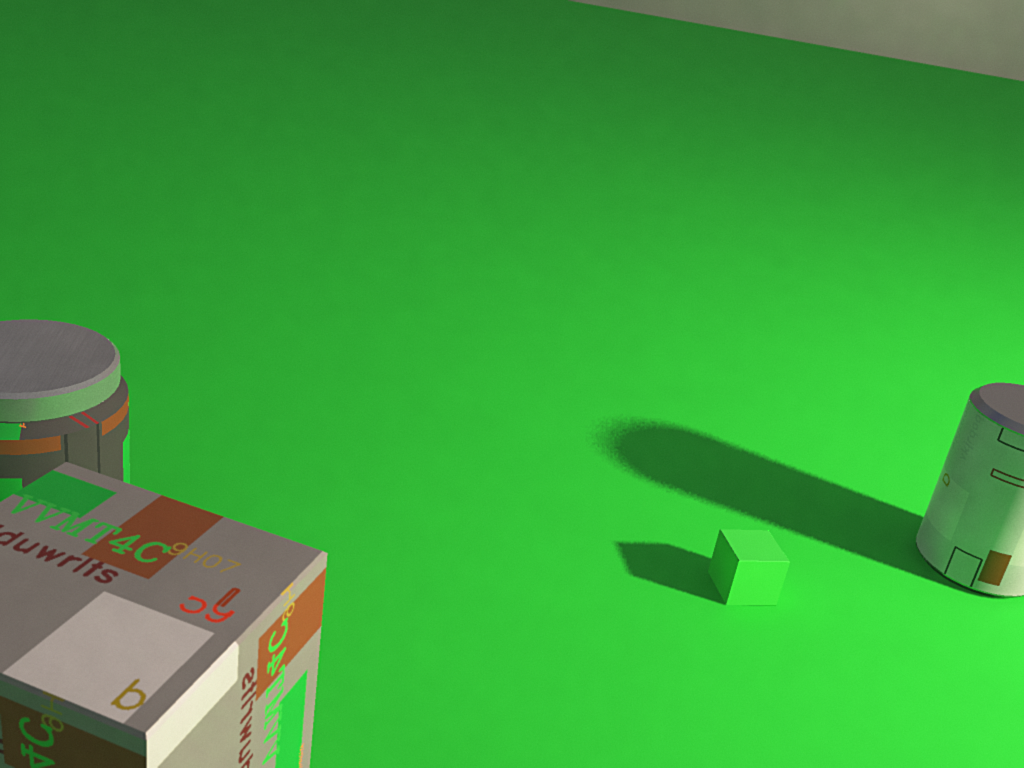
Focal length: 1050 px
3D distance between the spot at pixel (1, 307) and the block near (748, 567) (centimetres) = 56.9
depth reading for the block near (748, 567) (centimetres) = 56.3
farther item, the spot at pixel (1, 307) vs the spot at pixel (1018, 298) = spot at pixel (1018, 298)
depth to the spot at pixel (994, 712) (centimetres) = 52.5
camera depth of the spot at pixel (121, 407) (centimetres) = 48.7
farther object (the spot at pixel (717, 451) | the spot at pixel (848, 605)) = spot at pixel (717, 451)
